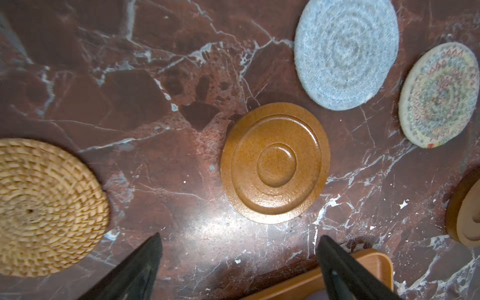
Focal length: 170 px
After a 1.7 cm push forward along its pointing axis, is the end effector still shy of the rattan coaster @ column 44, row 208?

Yes

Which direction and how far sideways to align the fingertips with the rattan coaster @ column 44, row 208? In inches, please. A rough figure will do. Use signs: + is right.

-6

